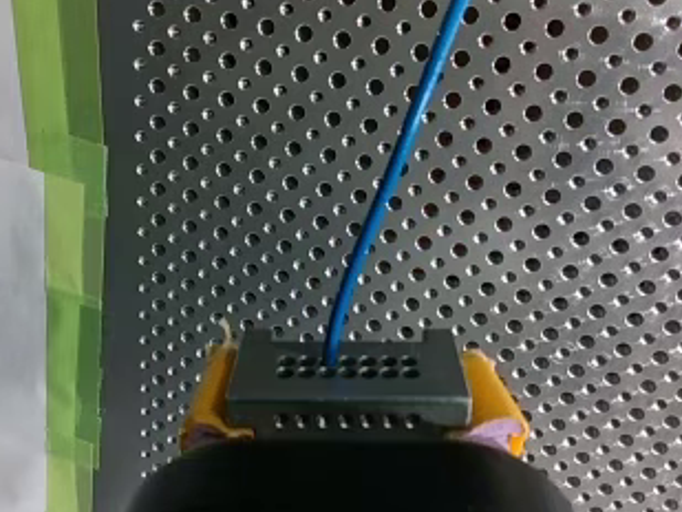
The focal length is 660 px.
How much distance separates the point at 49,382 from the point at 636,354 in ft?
1.294

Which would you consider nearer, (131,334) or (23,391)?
(131,334)

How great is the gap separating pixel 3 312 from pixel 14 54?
0.185 metres

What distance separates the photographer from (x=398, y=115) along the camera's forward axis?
34.8cm

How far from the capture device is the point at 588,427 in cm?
40.1

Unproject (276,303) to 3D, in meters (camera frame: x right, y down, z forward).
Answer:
(-0.040, 0.030, 0.415)

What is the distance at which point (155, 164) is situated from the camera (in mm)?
390

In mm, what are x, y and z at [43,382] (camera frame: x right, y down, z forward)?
(-217, 93, 484)

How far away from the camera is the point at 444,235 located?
372 millimetres

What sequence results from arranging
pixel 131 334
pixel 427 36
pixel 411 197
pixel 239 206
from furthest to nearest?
pixel 131 334 → pixel 239 206 → pixel 411 197 → pixel 427 36

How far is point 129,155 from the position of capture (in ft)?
1.283

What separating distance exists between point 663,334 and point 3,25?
1.325 ft

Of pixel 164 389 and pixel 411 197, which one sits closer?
pixel 411 197

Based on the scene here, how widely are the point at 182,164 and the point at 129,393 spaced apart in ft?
0.595

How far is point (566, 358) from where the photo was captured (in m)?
0.386

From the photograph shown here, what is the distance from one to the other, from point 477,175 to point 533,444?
0.179 m

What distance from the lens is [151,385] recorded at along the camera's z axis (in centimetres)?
46.0

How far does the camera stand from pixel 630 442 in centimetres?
40.2

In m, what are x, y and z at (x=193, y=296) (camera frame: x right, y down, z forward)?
(-0.094, 0.026, 0.422)

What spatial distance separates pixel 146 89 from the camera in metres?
0.372

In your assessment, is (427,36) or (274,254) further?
(274,254)

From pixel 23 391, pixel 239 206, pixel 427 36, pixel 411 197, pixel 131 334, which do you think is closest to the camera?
pixel 427 36

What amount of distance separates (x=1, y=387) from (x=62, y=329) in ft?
0.299
